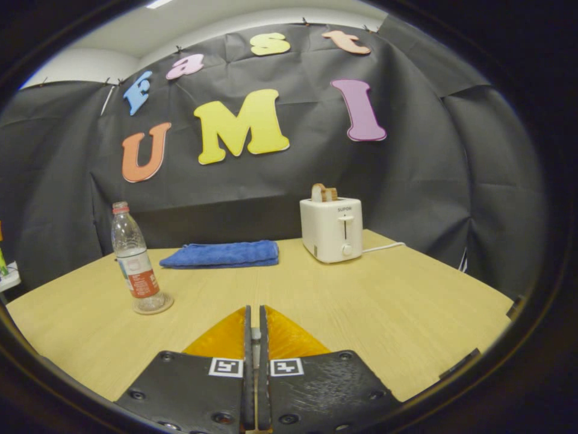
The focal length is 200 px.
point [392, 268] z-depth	42cm
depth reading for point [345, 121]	65cm
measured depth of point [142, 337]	18cm
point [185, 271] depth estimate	48cm
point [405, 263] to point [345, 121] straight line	57cm
